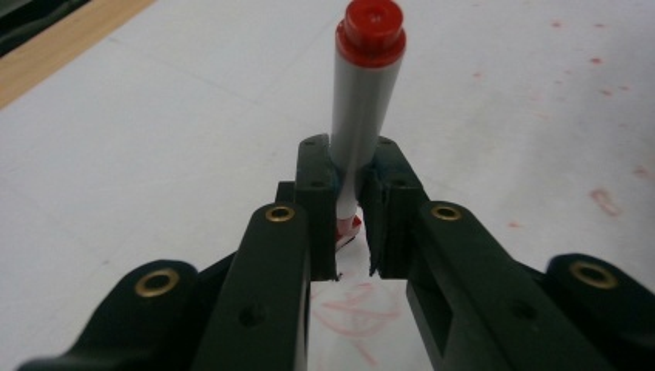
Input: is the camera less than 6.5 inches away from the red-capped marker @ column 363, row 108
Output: yes
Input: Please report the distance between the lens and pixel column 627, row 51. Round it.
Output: From where the picture was taken, pixel column 627, row 51 is about 8 inches away.
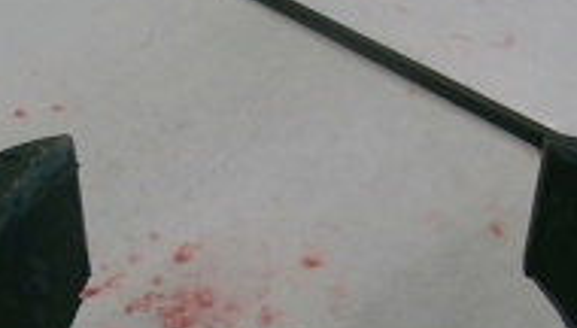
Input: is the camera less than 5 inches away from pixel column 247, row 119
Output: no
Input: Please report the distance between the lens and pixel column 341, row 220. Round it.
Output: From where the picture was taken, pixel column 341, row 220 is about 7 inches away.
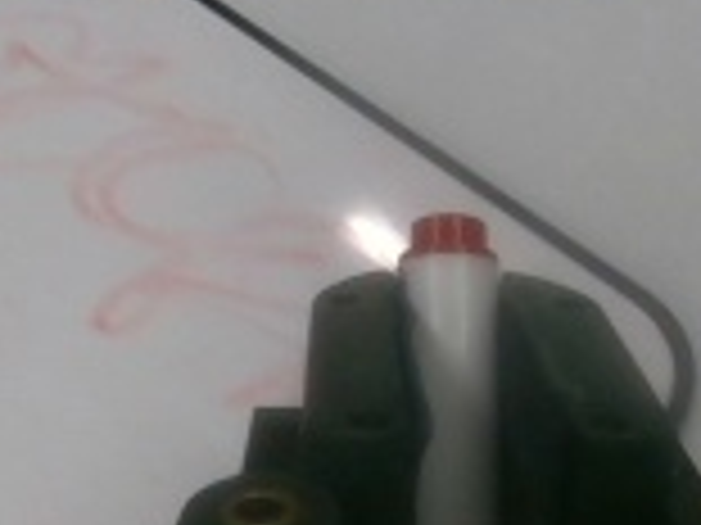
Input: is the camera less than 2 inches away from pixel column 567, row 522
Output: no
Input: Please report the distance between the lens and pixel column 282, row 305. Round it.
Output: From where the picture was taken, pixel column 282, row 305 is about 7 inches away.
